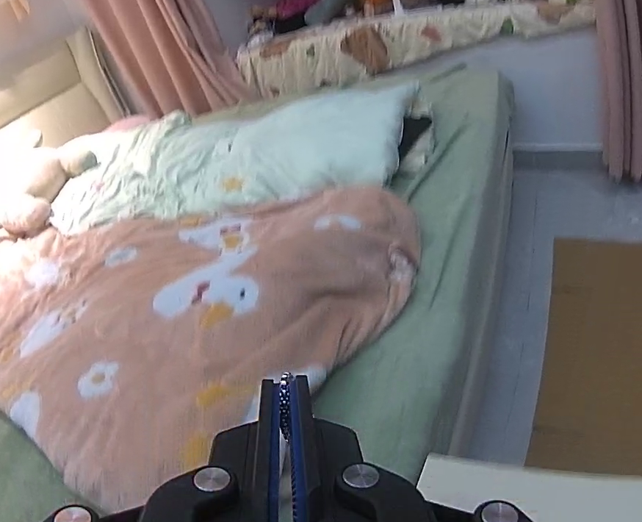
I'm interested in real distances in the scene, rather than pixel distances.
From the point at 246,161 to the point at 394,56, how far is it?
0.968 metres

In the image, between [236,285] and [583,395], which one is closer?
[236,285]

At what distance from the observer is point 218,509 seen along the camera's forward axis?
0.071 meters

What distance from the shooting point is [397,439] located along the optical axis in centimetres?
45.8

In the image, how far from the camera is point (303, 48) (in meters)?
1.756

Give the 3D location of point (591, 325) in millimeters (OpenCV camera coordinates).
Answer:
(702, 158, 1009)

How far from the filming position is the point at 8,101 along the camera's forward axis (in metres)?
1.727

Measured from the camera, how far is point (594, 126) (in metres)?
1.449

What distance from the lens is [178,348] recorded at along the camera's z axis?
549 millimetres

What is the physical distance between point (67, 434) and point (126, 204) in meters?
0.794

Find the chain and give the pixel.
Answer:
[286, 426]

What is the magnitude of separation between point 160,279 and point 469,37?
4.573 feet

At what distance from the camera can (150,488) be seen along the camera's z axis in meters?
0.394

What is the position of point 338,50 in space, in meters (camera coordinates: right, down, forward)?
(0.086, -0.851, 1.696)

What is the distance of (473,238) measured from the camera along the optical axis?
2.381 feet

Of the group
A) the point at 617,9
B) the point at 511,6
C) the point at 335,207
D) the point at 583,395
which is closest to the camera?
the point at 335,207

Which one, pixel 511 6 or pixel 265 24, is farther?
pixel 265 24

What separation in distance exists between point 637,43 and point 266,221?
51.36 inches
